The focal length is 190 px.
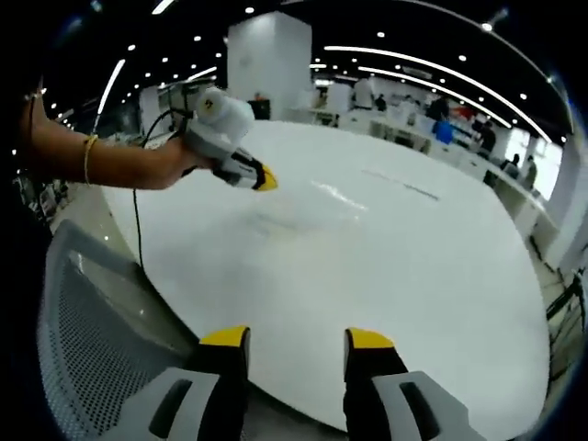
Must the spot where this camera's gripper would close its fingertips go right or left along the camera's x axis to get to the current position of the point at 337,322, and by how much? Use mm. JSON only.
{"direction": "right", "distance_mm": 38}

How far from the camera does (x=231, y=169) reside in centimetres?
23.2

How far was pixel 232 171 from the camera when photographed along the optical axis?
23.3 cm

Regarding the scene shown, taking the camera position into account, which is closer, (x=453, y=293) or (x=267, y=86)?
(x=453, y=293)

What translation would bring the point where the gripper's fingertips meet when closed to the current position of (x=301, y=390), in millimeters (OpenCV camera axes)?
(-5, 101, 20)

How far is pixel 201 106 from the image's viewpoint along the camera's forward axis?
0.16m

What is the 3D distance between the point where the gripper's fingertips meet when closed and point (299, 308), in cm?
10.1

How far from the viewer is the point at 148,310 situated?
19.8 centimetres

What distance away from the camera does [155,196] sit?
1.404 feet

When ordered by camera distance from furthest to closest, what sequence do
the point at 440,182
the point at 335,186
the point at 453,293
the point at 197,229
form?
the point at 440,182, the point at 335,186, the point at 197,229, the point at 453,293

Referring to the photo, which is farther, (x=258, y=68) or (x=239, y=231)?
(x=258, y=68)

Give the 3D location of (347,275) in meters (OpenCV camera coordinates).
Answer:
(0.073, 0.058, 0.260)

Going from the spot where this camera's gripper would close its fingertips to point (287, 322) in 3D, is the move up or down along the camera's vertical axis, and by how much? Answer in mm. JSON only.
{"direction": "down", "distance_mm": 47}

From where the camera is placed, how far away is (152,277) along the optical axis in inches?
9.42

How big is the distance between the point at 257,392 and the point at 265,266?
0.554ft

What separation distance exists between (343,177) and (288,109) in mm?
2566

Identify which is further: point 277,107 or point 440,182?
point 277,107

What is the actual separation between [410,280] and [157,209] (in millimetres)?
536

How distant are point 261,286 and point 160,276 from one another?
0.537 ft

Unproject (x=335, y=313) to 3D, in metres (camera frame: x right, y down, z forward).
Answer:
(0.049, 0.096, 0.217)

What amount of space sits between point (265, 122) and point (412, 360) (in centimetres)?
142.8

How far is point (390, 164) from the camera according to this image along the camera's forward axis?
0.62 metres

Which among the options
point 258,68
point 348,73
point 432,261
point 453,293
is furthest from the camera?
point 348,73

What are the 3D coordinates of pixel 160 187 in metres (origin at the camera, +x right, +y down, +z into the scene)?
(-0.157, -0.054, 0.182)

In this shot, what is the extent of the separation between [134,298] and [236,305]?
0.17 metres

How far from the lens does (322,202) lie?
39.8cm

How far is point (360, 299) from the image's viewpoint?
23.1cm
